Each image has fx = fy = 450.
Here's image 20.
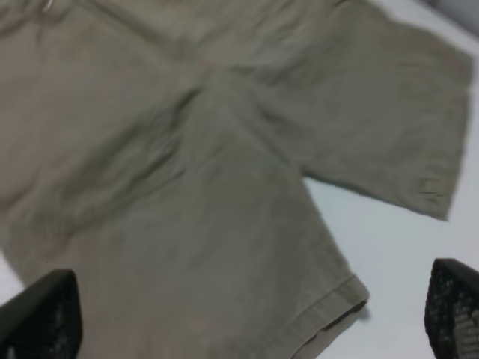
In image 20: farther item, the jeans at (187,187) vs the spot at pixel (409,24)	the spot at pixel (409,24)
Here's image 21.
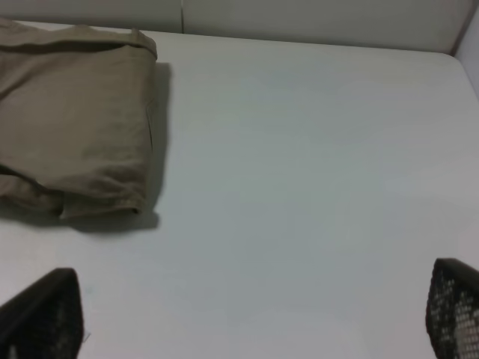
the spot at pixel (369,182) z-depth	49.8 cm
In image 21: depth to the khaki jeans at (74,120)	48.2 cm
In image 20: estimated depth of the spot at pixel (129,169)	38.7 cm
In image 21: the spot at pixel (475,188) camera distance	50.1 cm
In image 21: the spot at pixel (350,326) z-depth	38.5 cm
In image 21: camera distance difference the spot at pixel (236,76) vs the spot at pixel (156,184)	14.1 cm
